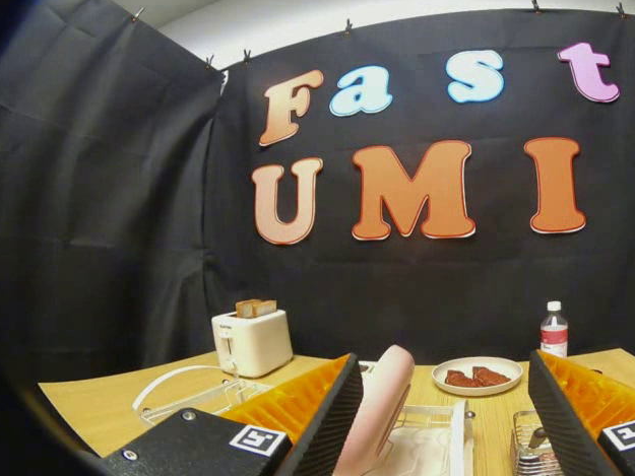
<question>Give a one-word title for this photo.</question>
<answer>Tabletop</answer>
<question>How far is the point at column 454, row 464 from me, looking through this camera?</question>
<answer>About 20.1 cm</answer>
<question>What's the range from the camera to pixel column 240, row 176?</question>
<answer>About 124.5 cm</answer>
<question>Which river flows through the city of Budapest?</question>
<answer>The Danube</answer>
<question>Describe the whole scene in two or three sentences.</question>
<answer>A gripper with orange fingers reaches over a wooden table that holds a white toaster with bread in it, a plate of brown food, a bottle, a wire rack and a pink object. Behind the table hangs a black cloth backdrop with large colourful letters spelling "Fast UMI".</answer>
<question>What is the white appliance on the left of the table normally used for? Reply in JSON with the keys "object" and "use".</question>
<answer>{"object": "toaster", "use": "toasting slices of bread"}</answer>
